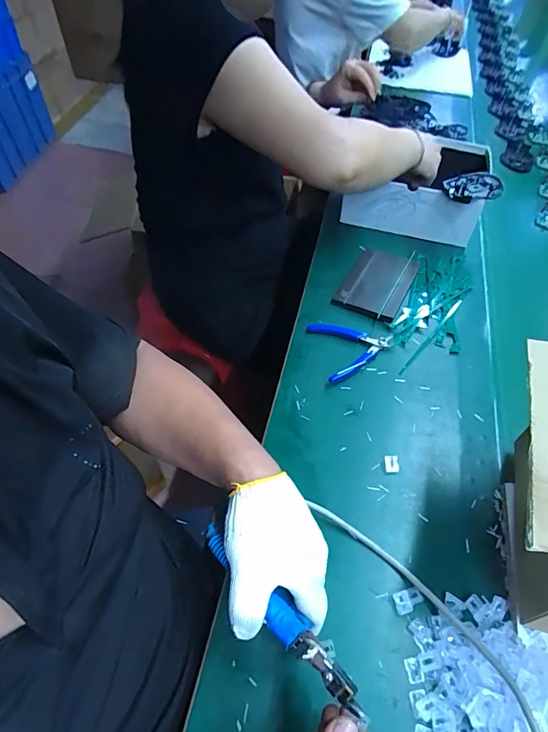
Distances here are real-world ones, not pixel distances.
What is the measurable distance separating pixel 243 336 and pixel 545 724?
2.587 feet

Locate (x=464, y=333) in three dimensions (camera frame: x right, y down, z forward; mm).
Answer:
(290, -42, 630)

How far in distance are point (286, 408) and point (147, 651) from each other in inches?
12.27

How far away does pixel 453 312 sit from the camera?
661 millimetres

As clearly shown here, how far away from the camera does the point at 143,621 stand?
329 mm

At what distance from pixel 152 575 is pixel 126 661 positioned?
0.225 feet

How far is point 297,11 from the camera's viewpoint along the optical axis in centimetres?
114.1

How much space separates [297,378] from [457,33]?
1251 millimetres

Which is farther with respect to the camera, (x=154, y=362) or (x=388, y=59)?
(x=388, y=59)

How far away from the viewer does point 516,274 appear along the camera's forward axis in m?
0.90

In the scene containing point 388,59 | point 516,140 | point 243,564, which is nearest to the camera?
point 243,564

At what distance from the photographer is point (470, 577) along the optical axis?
39.9 cm

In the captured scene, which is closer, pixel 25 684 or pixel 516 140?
pixel 25 684

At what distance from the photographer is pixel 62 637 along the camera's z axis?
244 millimetres

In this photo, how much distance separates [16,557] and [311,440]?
0.34 metres

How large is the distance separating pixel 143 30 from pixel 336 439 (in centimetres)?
65.3

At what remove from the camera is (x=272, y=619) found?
297mm

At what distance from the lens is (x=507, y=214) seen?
0.89 m

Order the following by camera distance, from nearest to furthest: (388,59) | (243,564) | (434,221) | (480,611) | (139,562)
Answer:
(243,564)
(139,562)
(480,611)
(434,221)
(388,59)

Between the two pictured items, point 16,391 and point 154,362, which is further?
point 154,362

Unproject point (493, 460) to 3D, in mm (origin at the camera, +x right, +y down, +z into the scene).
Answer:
(277, 123, 495)

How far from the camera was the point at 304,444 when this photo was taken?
501 mm

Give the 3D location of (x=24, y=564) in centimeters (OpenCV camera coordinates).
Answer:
(-13.9, 11.3, 22.3)
